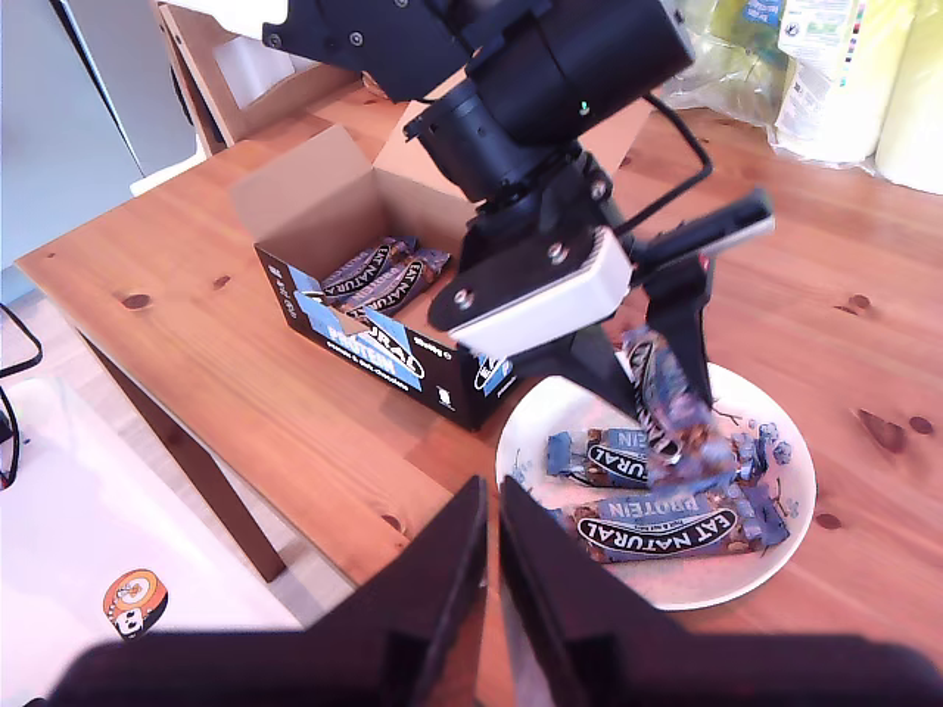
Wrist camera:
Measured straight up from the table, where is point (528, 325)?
22.5cm

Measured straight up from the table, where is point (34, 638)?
2.0cm

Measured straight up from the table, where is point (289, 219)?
8.7cm

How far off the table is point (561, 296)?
23.9cm

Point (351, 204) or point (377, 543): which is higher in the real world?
point (351, 204)

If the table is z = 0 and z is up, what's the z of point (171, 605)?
2.0cm

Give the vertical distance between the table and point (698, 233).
21.0cm

